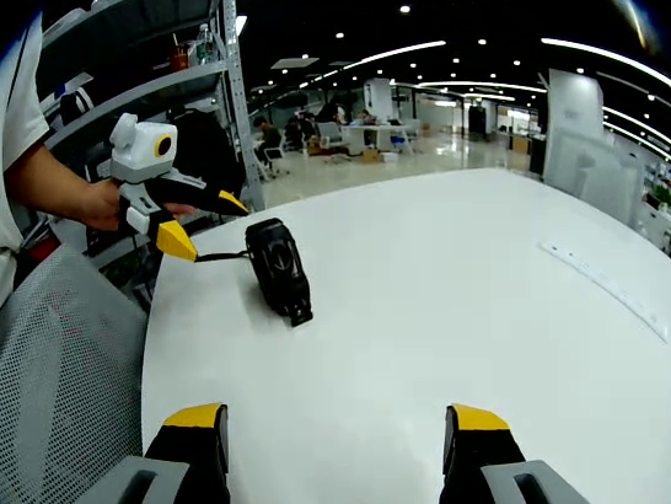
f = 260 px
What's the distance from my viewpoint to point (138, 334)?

26.3 cm.

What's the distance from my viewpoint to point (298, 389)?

18.6 cm.

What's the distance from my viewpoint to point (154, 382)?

19.2 cm.

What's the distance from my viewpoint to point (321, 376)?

19.5 cm.

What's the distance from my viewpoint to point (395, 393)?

17.1 cm.

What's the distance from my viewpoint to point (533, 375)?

15.2 cm.

